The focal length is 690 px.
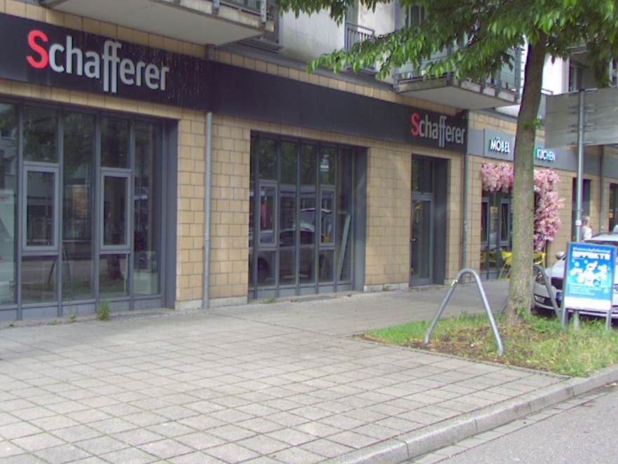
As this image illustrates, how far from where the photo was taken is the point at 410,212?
53.3ft

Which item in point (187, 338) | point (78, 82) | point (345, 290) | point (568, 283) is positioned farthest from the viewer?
point (345, 290)

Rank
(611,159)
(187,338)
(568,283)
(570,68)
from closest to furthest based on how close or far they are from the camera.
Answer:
(187,338) → (568,283) → (570,68) → (611,159)

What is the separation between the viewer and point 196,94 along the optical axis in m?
10.9

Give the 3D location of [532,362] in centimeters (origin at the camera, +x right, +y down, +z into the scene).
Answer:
(236, 136, 817)

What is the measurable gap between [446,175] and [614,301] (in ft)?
25.4

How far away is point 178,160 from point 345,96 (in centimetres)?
444

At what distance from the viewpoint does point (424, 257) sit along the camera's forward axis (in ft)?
62.7

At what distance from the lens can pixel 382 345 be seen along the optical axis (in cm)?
868

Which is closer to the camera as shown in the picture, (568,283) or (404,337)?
(404,337)

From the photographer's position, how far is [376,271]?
15.3 m

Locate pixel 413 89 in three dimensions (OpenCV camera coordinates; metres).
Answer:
(2.16, -2.96, 15.69)

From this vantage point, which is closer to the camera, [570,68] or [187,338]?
[187,338]

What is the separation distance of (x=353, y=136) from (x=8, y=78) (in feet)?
25.3

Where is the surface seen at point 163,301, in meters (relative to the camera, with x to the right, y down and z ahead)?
(-2.37, 1.09, 11.14)

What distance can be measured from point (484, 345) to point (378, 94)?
24.7 feet

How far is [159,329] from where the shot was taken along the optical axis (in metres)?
8.90

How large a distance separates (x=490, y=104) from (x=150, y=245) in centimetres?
997

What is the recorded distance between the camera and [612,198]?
26251mm

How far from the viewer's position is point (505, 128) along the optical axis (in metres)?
19.8

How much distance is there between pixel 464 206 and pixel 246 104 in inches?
318

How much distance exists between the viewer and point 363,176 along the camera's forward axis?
1526 cm
